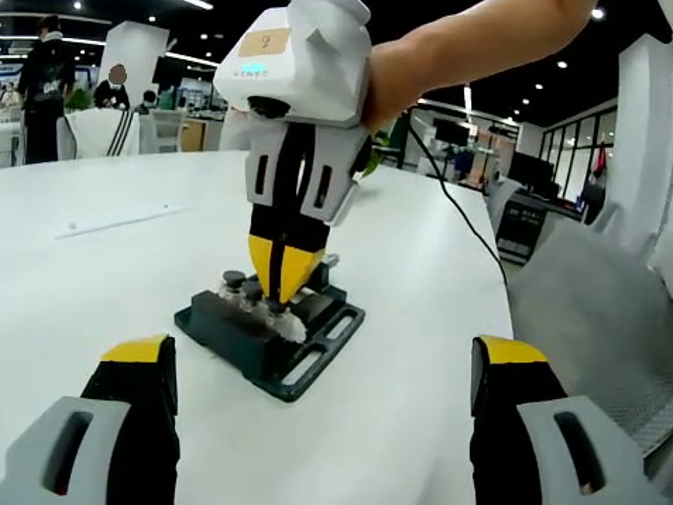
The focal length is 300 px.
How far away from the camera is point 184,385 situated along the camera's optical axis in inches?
7.61

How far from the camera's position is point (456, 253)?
2.026ft

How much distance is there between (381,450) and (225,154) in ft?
4.295

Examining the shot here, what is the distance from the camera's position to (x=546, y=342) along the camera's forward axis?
29.2 cm

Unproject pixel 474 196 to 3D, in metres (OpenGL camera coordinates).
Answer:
(0.770, 0.288, -1.508)

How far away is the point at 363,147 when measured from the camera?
0.175m

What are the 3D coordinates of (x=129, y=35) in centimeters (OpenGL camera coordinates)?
(-348.3, 352.8, -308.0)

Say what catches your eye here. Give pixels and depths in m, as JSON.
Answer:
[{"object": "vise", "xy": [281, 359], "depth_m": 0.225}]

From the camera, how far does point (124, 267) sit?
11.90 inches

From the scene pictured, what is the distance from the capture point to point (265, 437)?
0.174 meters

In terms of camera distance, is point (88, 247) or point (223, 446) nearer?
point (223, 446)

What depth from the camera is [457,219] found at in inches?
36.79

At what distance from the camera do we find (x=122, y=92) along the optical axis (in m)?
2.555

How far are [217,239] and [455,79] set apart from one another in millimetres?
395

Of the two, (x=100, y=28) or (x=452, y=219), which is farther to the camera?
(x=100, y=28)

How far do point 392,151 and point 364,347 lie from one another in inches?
75.55

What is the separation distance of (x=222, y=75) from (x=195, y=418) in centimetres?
21.6

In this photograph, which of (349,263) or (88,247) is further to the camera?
(349,263)
